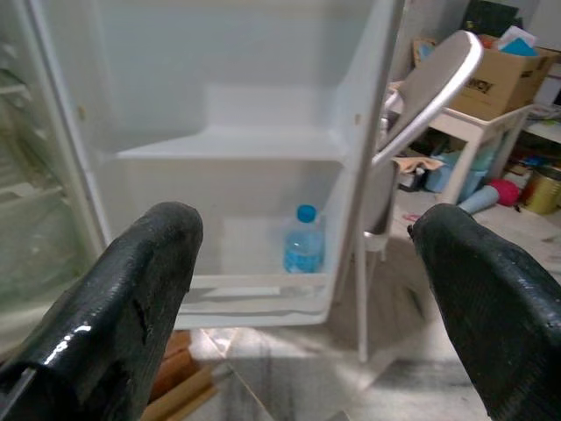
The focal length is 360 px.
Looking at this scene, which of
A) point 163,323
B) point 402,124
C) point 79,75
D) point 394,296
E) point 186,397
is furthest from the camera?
point 394,296

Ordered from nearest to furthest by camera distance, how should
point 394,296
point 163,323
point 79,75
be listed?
point 163,323
point 79,75
point 394,296

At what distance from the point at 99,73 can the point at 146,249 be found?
42.2 cm

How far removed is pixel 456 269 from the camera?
0.265ft

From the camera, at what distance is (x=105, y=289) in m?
0.059

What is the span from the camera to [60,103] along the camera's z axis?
1.235ft

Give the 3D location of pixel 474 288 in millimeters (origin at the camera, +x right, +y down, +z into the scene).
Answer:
(42, 17, 74)

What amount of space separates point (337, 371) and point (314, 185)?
1.828 ft

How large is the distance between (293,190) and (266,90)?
0.534 ft

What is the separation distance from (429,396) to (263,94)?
80.3cm

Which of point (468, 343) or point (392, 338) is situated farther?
point (392, 338)

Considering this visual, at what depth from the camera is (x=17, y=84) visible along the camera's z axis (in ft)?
1.691

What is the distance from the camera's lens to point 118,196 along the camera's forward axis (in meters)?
0.470

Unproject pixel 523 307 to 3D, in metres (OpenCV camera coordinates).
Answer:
(0.043, 0.017, 0.061)

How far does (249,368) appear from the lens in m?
0.864

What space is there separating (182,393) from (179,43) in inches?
27.76

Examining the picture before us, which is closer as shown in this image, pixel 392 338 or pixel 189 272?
pixel 189 272

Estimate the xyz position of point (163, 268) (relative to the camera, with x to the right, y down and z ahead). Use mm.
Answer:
(-24, 13, 74)

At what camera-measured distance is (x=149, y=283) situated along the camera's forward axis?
6.7cm

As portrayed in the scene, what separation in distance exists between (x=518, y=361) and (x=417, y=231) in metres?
0.044

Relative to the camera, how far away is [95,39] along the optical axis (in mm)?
384

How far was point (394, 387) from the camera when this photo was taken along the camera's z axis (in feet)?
2.773

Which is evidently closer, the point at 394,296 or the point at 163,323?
the point at 163,323
